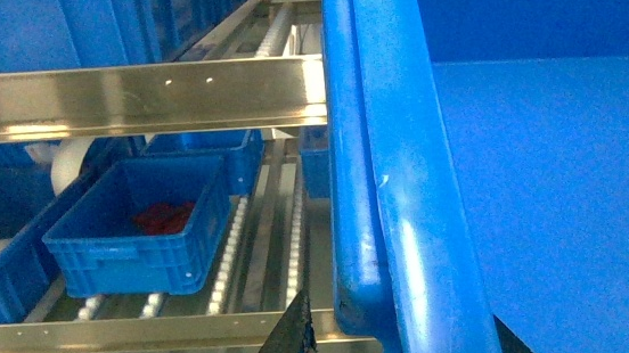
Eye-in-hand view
**Question:** What depth does the camera see the white roll at pixel [72, 150] at?
**Answer:** Depth: 125.3 centimetres.

**Question:** which of the big blue crate at pixel [105, 256] and the larger blue bin at pixel [66, 5] does the camera see from farther away
**Answer:** The big blue crate lies farther out.

**Question:** Would the big blue crate at pixel [105, 256] go between two walls 20 centimetres apart? Reply YES or NO.
**Answer:** NO

